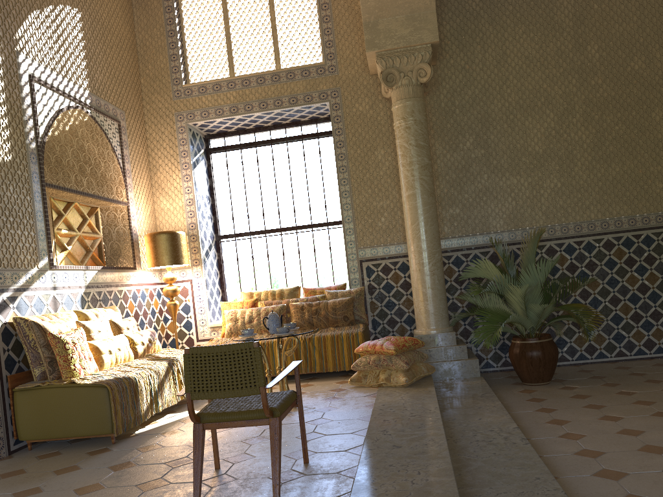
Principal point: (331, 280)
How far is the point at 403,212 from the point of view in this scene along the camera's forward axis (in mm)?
10633

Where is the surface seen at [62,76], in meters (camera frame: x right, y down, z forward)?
(-4.03, -3.06, 8.59)

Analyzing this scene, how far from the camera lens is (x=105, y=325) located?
8063 mm

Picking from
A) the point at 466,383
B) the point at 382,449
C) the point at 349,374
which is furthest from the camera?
the point at 349,374

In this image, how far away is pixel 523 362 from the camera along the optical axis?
8898 millimetres

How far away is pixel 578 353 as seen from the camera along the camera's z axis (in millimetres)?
10255

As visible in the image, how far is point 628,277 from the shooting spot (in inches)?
399

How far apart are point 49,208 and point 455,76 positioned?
722 cm

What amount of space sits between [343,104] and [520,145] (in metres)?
3.34

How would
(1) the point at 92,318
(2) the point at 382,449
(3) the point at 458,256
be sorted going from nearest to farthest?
(2) the point at 382,449 < (1) the point at 92,318 < (3) the point at 458,256

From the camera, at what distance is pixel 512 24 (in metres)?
10.3

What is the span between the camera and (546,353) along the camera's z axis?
8.79m

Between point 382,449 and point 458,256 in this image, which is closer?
point 382,449

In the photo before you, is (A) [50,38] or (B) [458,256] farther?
(B) [458,256]

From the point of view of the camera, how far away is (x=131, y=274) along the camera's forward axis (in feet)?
33.0

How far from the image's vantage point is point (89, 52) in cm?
943

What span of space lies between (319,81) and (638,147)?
584 cm

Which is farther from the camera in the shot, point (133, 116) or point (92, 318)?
point (133, 116)

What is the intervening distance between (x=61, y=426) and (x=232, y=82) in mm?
7167

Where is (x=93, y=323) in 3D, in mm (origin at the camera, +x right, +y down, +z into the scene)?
(-3247, 592, 7824)

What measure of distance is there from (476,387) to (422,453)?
3630 mm

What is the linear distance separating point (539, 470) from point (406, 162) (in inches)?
240

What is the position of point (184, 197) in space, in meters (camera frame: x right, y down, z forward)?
(-2.86, -1.63, 11.20)
